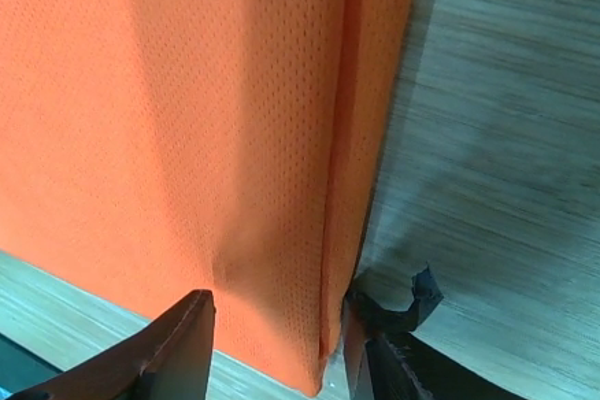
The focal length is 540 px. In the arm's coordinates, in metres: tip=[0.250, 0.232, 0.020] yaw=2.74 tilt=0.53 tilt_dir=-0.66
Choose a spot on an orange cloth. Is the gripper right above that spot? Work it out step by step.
Orange cloth: at (140, 96)
Where the gripper would land: (276, 304)
Error right in the picture: about -0.035 m
Error up in the picture: about 0.055 m
Picture right, in the arm's axes = (cos(yaw), sin(yaw)) = (cos(2.74), sin(2.74)) = (-0.920, 0.391)
Picture up, in the arm's axes = (-sin(yaw), cos(yaw)) = (-0.391, -0.920)
Move = error right * picture right + error up * picture up = -0.035 * (-0.920, 0.391) + 0.055 * (-0.391, -0.920) = (0.011, -0.064) m
New position = tip + move = (0.250, 0.232) + (0.011, -0.064) = (0.261, 0.168) m
Length of the move = sqrt(0.011^2 + (-0.064)^2) = 0.065 m
Lined up (within 0.02 m)? 0.065 >= 0.02, so no
